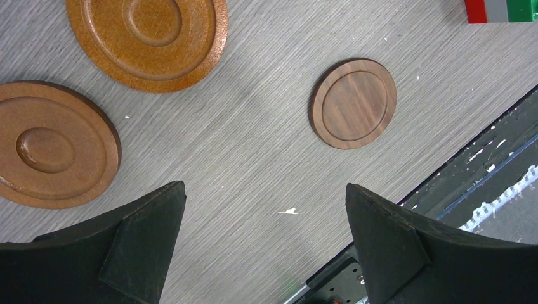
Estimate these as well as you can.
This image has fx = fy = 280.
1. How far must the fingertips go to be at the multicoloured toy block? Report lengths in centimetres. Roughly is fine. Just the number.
26
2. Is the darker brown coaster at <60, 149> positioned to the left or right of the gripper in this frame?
left
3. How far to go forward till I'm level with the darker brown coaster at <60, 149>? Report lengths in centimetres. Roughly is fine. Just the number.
7
